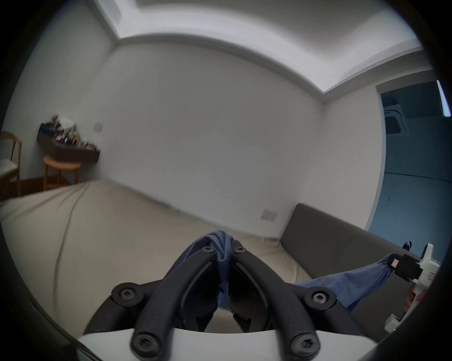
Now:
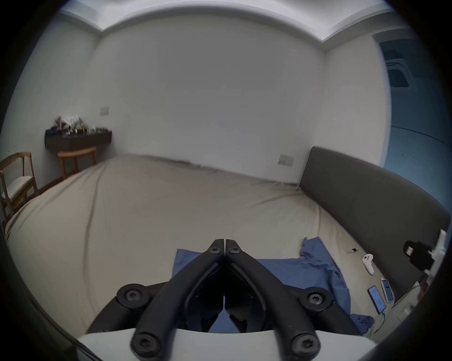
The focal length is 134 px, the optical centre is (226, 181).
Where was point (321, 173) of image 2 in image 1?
[304, 232]
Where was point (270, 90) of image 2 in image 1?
[263, 142]
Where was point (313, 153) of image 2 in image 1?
[298, 210]
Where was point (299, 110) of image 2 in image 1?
[289, 165]
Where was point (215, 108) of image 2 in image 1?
[205, 155]
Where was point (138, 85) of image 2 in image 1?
[135, 111]
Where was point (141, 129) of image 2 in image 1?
[128, 159]
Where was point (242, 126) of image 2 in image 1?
[228, 177]
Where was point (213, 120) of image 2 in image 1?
[200, 166]
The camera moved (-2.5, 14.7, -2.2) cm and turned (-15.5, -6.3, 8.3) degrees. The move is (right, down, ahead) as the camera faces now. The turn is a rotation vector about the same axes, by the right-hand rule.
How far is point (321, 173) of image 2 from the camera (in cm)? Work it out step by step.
In image 1: (304, 232)
Lens distortion: too large to triangulate
Estimated depth ≈ 104.0 cm
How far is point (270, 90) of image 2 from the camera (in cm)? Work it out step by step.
In image 1: (263, 142)
Lens distortion: too large to triangulate
Estimated depth ≈ 107.8 cm
